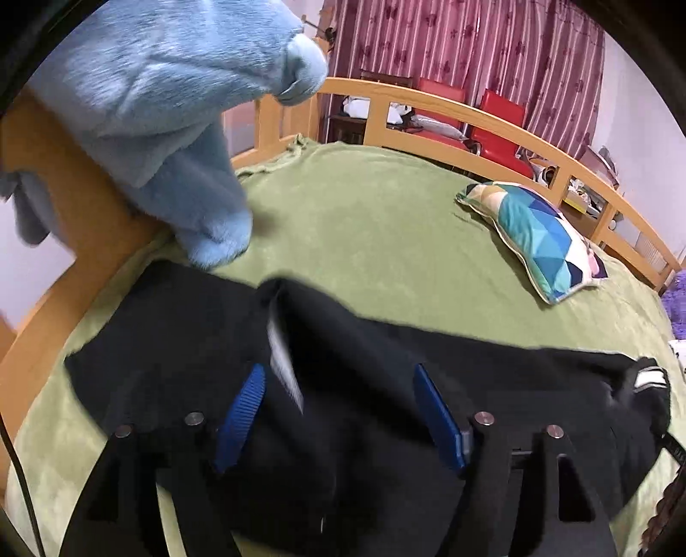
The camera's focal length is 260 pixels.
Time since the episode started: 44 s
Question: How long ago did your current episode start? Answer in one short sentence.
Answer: The episode started 44 s ago.

Question: Is the patterned pillow at [540, 240] nearer the camera than the wooden rail at [493, 120], or is it the reverse?
Answer: Looks like the patterned pillow.

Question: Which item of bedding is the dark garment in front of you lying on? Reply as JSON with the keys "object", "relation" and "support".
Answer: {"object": "dark garment", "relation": "on", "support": "green bed sheet"}

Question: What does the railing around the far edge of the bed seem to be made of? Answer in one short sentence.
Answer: It seems to be made of light-coloured wood.

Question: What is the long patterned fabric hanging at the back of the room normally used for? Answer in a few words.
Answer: Covering a window

